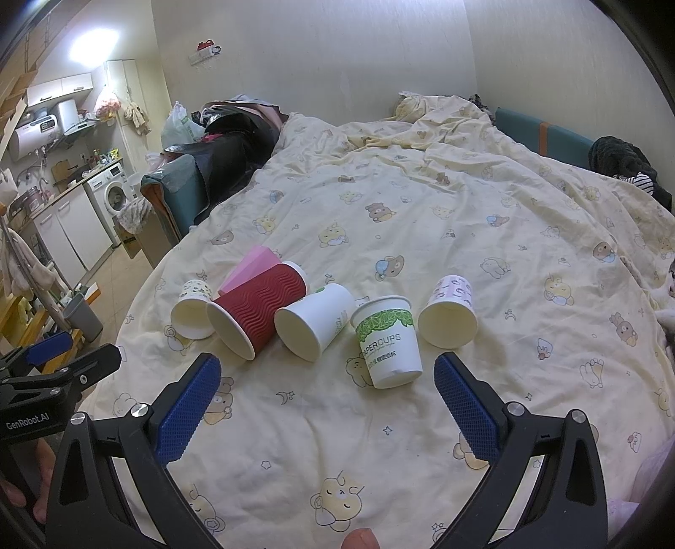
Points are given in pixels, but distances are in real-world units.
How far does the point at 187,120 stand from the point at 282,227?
93.2cm

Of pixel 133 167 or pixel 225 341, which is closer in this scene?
pixel 225 341

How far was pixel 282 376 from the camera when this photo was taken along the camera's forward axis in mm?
289

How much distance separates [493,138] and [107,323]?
2229 mm

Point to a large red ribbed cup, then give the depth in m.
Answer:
(257, 310), 0.292 m

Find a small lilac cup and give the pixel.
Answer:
(449, 315)

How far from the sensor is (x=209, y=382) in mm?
98

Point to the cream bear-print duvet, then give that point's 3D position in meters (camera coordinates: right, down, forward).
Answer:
(464,220), at (0.264, -0.117, 0.440)

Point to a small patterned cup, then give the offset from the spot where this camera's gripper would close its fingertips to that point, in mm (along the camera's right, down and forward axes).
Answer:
[192,308], offset (-183, 0, 188)

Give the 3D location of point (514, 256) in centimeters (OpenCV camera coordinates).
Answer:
(31.4, -4.1, 35.2)

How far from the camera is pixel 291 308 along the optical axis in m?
0.27

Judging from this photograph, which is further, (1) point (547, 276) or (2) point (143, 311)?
(2) point (143, 311)

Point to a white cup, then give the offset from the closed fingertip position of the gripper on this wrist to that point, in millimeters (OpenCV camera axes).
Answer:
(314, 327), offset (-14, 10, 132)

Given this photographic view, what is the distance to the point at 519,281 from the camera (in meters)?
0.31

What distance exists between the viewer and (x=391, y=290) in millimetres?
364

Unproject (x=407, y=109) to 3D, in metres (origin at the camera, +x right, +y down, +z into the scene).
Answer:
(0.401, -0.858, 1.046)

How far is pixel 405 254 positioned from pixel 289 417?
0.986 ft

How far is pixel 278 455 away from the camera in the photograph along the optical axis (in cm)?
20.9

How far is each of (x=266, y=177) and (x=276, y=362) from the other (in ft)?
1.97

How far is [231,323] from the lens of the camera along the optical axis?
0.27 m

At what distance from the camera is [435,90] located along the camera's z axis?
3.977ft

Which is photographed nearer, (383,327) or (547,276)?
(383,327)
